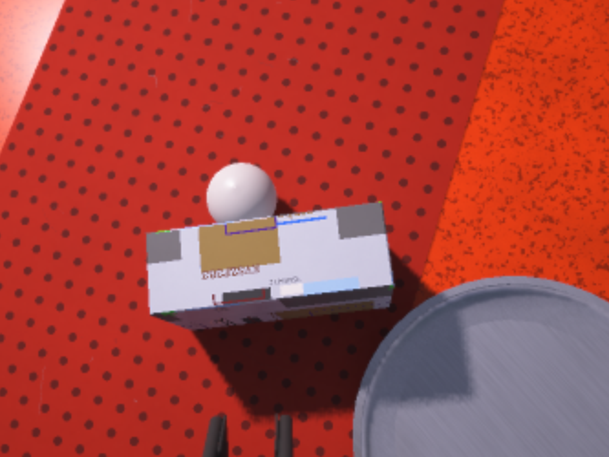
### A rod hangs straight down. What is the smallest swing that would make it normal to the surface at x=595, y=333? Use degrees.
18 degrees

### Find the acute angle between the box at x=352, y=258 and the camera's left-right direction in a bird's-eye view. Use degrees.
6 degrees

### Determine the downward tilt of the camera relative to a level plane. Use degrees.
73 degrees

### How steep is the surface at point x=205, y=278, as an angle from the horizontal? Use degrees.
0 degrees

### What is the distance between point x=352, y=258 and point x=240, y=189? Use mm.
86 mm

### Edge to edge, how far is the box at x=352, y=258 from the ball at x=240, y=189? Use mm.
9 mm

